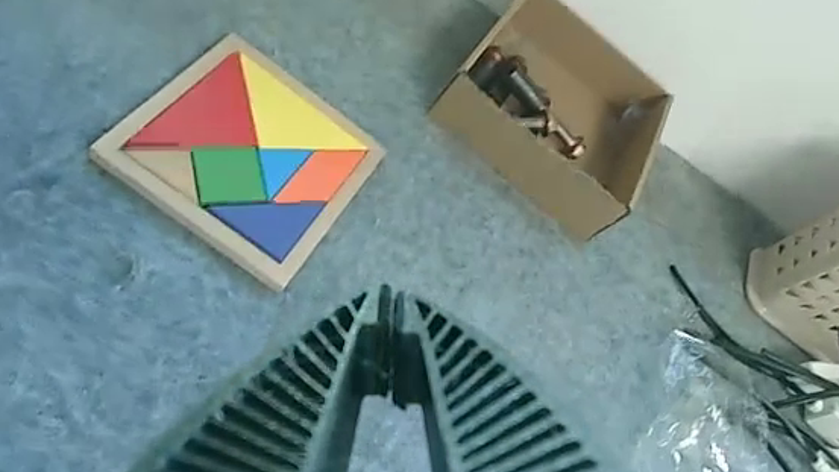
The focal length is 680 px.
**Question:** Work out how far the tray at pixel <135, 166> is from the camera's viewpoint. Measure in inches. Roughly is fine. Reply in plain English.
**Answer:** In camera coordinates, the tray at pixel <135, 166> has a depth of 14 in.

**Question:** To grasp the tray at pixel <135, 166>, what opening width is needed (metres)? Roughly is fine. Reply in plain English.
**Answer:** The tray at pixel <135, 166> is approximately 0.12 m in width.

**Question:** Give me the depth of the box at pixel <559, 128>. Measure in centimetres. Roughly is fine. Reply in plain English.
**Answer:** The camera is separated from the box at pixel <559, 128> by 52 cm.

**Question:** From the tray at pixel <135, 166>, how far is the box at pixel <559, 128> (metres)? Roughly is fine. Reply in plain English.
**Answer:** A string stretched from the tray at pixel <135, 166> to the box at pixel <559, 128> would measure 0.30 m.

